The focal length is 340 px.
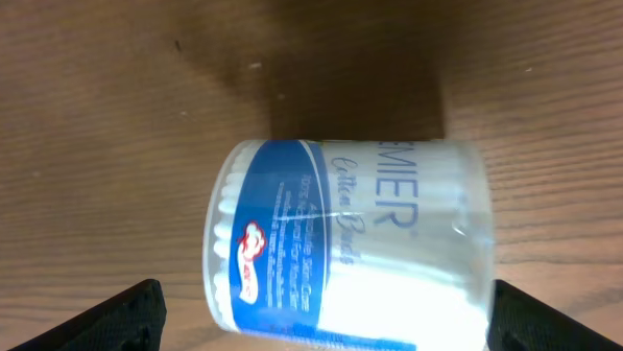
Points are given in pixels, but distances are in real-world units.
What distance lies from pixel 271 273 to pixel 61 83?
160mm

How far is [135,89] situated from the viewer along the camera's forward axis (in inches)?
6.62

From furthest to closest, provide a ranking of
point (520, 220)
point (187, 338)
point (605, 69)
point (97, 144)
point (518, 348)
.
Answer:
point (187, 338) → point (97, 144) → point (520, 220) → point (605, 69) → point (518, 348)

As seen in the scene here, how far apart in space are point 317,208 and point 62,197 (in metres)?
0.18

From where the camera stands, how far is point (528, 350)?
0.07 meters

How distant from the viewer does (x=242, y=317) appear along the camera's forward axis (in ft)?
0.33

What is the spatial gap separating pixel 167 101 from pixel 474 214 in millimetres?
146

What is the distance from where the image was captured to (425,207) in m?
0.09

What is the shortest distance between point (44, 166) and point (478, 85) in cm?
22.8

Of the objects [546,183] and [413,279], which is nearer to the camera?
[413,279]

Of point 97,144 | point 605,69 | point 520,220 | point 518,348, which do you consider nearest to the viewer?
point 518,348

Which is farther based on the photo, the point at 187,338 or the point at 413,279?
the point at 187,338

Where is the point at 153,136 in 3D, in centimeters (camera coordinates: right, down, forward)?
(-8.0, -2.0, 17.4)

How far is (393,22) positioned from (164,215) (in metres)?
0.15

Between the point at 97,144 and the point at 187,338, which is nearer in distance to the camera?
the point at 97,144

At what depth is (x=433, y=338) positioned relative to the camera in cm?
8.7

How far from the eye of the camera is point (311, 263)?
3.56 inches

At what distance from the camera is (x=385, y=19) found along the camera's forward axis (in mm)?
139

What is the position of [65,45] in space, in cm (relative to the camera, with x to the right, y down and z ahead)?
(-12.0, -6.3, 16.8)

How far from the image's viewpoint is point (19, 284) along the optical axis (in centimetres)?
22.5

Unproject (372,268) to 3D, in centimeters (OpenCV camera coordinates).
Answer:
(1.6, 2.4, 8.7)

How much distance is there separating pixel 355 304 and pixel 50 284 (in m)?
0.23

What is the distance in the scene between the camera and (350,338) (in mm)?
93
